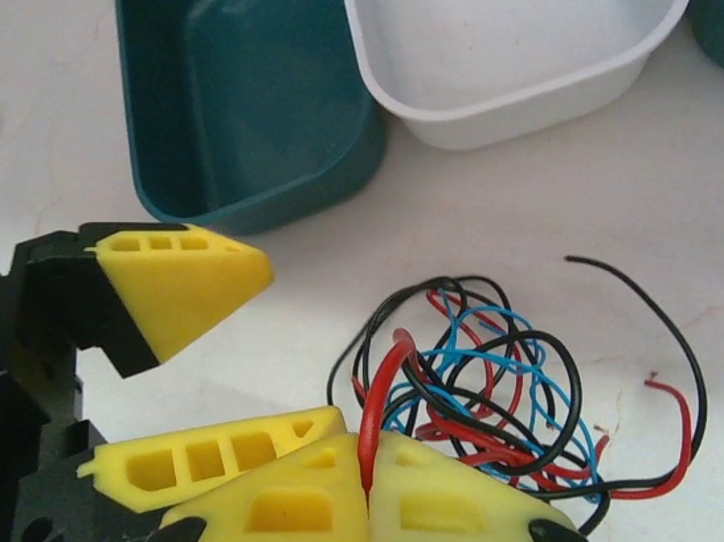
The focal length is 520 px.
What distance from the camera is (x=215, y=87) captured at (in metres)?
0.403

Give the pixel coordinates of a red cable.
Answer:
(375, 407)

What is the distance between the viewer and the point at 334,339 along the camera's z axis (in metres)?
0.328

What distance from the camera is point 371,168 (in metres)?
0.324

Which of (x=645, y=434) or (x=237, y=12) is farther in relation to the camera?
(x=237, y=12)

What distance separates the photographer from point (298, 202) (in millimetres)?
314

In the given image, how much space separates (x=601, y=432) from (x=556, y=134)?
17.0 cm

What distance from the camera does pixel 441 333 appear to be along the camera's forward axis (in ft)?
1.002

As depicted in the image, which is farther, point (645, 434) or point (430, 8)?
point (430, 8)

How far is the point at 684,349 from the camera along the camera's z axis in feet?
0.853

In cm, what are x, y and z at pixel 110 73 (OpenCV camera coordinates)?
(-22.1, -17.4, 45.4)

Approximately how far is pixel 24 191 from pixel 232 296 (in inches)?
14.34

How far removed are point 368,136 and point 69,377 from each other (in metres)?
0.192

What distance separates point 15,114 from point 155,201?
280mm

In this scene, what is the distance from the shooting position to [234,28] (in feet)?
1.344

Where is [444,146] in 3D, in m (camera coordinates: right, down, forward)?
(0.049, -0.074, 0.309)

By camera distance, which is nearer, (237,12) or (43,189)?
(237,12)

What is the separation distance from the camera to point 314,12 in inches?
15.15
